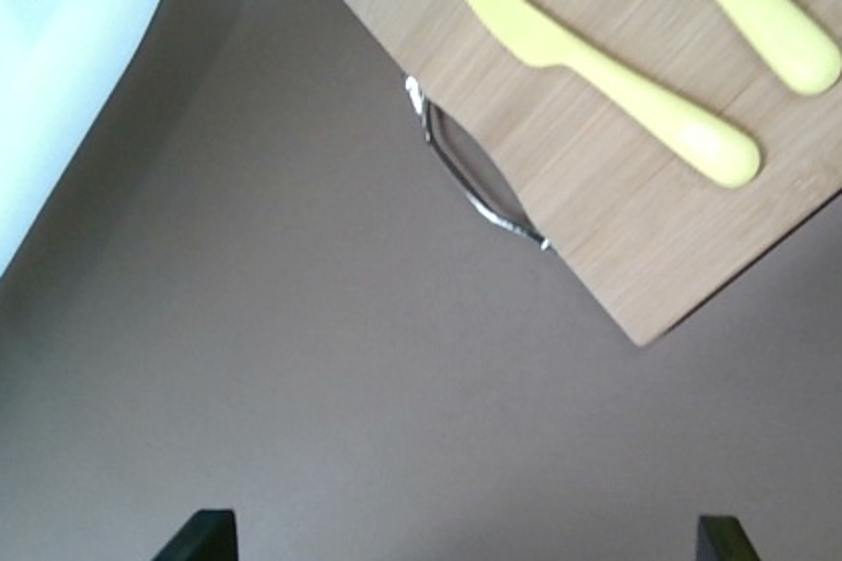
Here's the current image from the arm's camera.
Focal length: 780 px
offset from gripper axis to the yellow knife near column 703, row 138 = Right by 84 mm, up by 86 mm.
